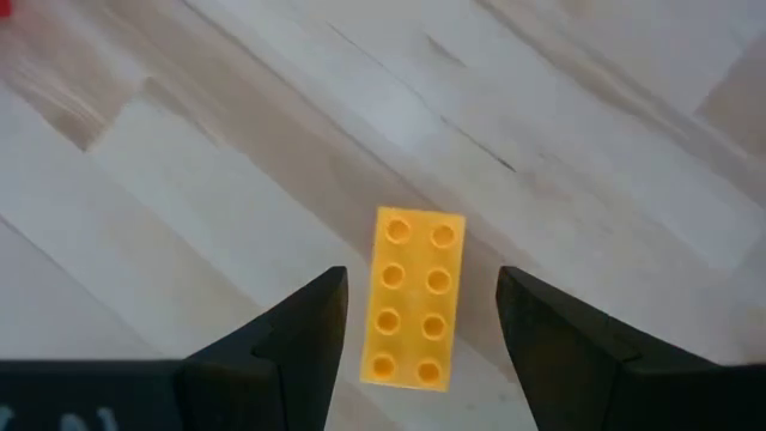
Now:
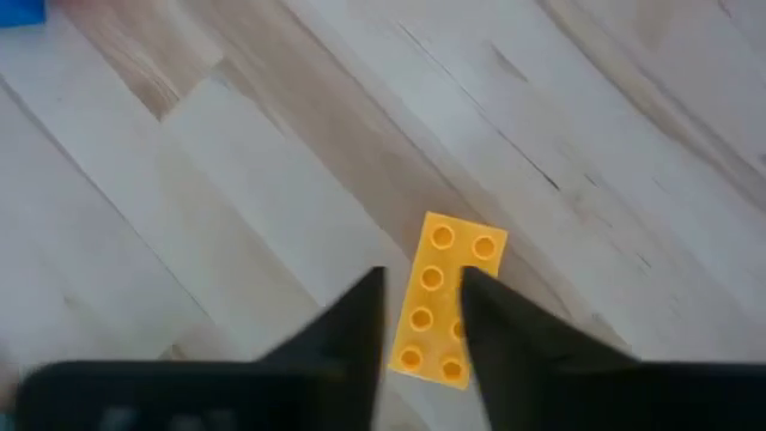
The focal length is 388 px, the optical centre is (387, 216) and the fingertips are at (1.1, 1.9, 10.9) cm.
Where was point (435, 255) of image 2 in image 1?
[392, 251]
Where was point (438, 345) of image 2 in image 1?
[410, 347]
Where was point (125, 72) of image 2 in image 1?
[41, 105]
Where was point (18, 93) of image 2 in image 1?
out of view
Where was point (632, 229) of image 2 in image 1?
[589, 199]
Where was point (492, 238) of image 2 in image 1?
[451, 226]
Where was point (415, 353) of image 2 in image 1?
[387, 360]
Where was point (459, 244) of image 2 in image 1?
[416, 236]
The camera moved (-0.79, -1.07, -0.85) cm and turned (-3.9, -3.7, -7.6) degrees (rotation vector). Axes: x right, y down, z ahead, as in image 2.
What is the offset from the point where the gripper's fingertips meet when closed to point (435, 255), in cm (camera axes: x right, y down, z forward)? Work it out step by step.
In image 1: (392, 251)
Lens distortion: small
Without the rotation = (392, 251) rotated by (3.9, 3.7, 7.6) degrees = (414, 227)
Shift in y = 227 - 255 = -28 px
Pixels from centre = 227 - 216 = 11 px
Depth = (focal length * move down - pixels from centre * move ahead) / shift = (388 * (-1.07) - 11 * (-0.85)) / (-28) = (-415.16 - (-9.35)) / (-28) = -405.81 / (-28) = 14.5 cm
Right of the camera = (x - centre x) * depth / focal length = (435 - 387) * 14.5 / 388 = 1.8 cm
Down from the camera = (y - centre y) * depth / focal length = (255 - 216) * 14.5 / 388 = 1.5 cm
From the fingertips = (right, down, depth) - fingertips = (1.8, 1.5, 14.5) - (1.1, 1.9, 10.9) = (0.7, -0.4, 3.6) cm
Between the fingers? no
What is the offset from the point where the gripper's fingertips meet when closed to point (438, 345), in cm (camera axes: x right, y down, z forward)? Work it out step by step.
In image 1: (410, 347)
Lens distortion: small
Without the rotation = (410, 347) rotated by (3.9, 3.7, 7.6) degrees = (419, 322)
Shift in y = 322 - 345 = -23 px
Pixels from centre = 322 - 216 = 106 px
Depth = (focal length * move down - pixels from centre * move ahead) / shift = (388 * (-1.07) - 106 * (-0.85)) / (-23) = (-415.16 - (-90.1)) / (-23) = -325.06 / (-23) = 14.1 cm
Right of the camera = (x - centre x) * depth / focal length = (438 - 387) * 14.1 / 388 = 1.9 cm
Down from the camera = (y - centre y) * depth / focal length = (345 - 216) * 14.1 / 388 = 4.7 cm
From the fingertips = (right, down, depth) - fingertips = (1.9, 4.7, 14.1) - (1.1, 1.9, 10.9) = (0.8, 2.8, 3.2) cm
Between the fingers? no
